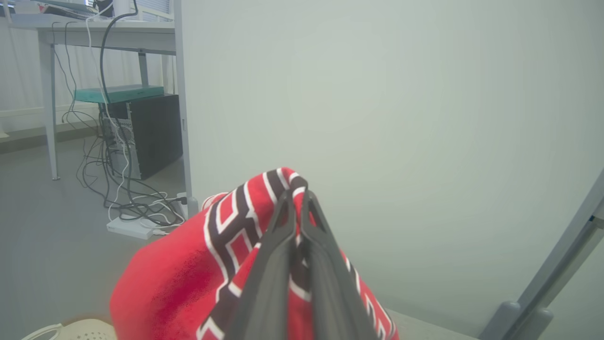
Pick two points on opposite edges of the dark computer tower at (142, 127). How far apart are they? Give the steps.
Physical span: about 47.6 cm
Edge pixels: (138, 99), (150, 175)
Apparent span = sqrt((150 - 138)^2 + (175 - 99)^2) = 77 px
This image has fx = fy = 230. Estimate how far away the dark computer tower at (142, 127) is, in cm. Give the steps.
Distance = focal length * physical span / apparent span = 230 * 47.6 / 77 = 142.2 cm
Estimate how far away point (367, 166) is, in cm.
55.0
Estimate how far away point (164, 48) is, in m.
0.72
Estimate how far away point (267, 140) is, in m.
0.62
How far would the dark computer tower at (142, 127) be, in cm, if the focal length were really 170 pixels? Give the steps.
Distance = focal length * physical span / apparent span = 170 * 47.6 / 77 = 105.1 cm
